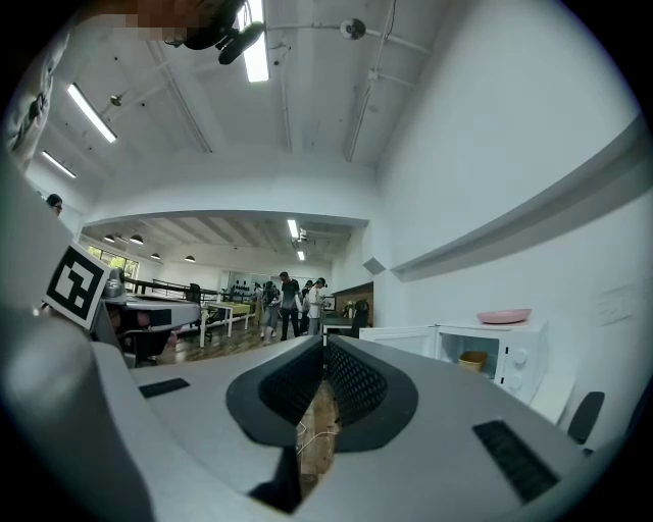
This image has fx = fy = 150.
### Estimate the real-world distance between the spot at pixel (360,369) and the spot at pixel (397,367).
Around 0.02 m.

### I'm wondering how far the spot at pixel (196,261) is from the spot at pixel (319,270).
Around 4.86 m.

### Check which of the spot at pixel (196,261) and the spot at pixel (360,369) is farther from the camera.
The spot at pixel (196,261).

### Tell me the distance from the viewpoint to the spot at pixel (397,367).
Around 0.06 m.

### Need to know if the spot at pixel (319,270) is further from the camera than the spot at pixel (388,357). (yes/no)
Yes.

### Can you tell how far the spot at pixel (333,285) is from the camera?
Around 5.54 m.

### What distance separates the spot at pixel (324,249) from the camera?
Around 5.68 m.

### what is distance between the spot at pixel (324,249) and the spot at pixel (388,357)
Around 5.62 m.

